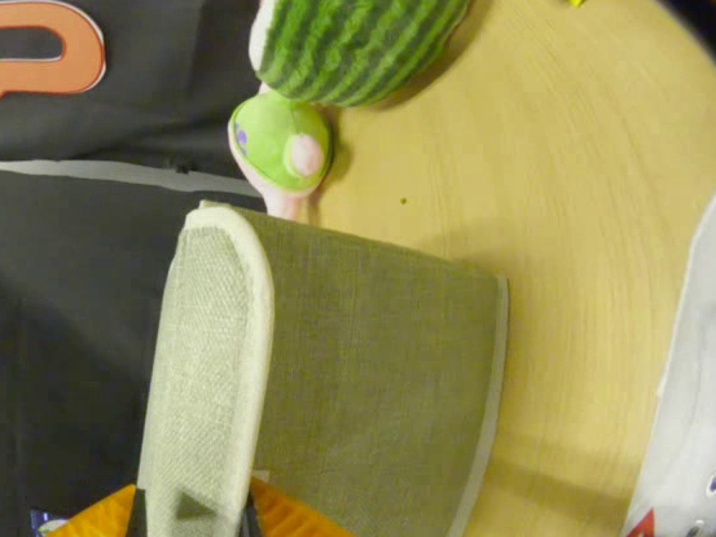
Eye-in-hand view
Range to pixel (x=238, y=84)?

633 millimetres.

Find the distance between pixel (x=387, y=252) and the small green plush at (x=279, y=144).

321 millimetres.

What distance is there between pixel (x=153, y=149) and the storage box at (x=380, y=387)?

839 millimetres.

